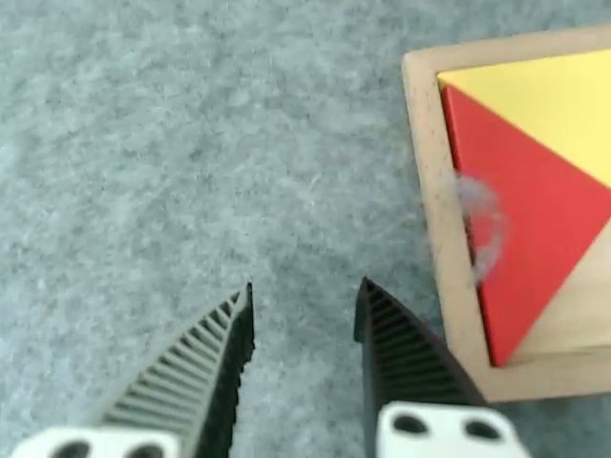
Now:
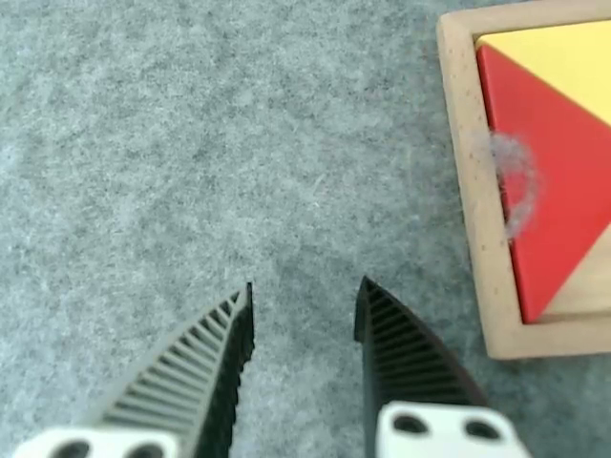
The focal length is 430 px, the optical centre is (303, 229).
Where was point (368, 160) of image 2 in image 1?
[364, 159]
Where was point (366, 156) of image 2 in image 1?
[361, 154]
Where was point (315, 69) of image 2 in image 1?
[311, 69]
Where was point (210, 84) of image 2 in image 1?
[207, 84]
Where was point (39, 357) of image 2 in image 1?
[37, 355]
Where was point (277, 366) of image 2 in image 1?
[273, 363]
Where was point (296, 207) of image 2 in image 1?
[292, 206]
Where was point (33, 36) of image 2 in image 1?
[30, 36]
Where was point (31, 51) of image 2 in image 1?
[28, 50]
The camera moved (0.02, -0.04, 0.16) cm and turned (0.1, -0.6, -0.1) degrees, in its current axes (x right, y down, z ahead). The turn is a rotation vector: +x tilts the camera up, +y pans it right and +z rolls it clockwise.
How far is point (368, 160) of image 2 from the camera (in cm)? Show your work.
Match in image 1: (364, 159)
Lens distortion: small
Corrected for the turn = (364, 159) rotated by (-0.1, 0.6, 0.1) degrees = (369, 160)
Disparity in x = 369 - 368 = 1 px, too small to triangulate
Estimated depth ~ 15.8 cm
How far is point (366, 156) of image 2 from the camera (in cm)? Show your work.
Match in image 1: (361, 154)
Lens distortion: small
Corrected for the turn = (361, 154) rotated by (-0.1, 0.6, 0.1) degrees = (366, 155)
Disparity in y = 155 - 156 = -1 px, too small to triangulate
Estimated depth ~ 15.8 cm
